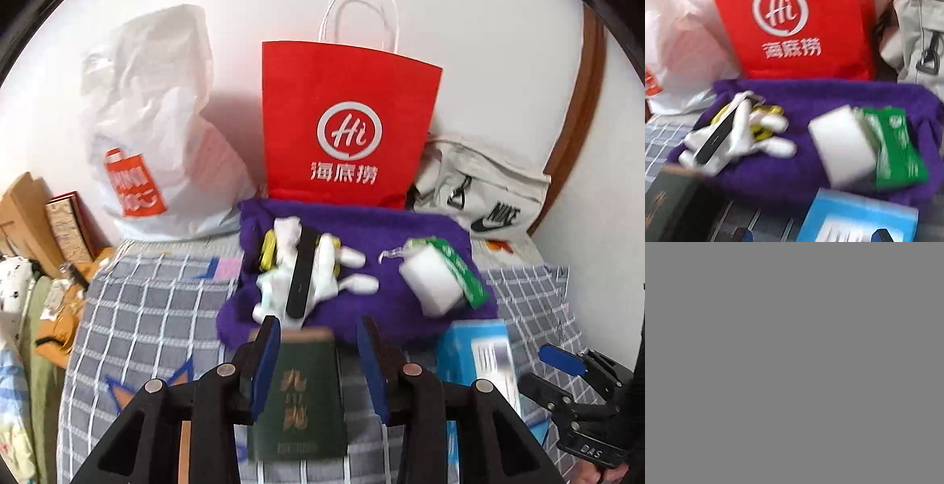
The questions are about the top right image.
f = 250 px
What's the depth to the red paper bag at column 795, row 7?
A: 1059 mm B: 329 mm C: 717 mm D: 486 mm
B
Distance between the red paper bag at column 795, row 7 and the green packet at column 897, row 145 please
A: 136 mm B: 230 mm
B
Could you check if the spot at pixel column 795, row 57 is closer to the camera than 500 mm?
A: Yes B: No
A
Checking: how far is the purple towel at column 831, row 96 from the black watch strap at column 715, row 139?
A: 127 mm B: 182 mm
B
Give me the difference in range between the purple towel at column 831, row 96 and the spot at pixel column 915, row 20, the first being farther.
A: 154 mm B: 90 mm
B
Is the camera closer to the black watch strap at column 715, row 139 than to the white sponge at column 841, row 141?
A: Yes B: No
B
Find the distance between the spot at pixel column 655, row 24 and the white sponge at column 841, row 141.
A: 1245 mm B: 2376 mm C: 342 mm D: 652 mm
C
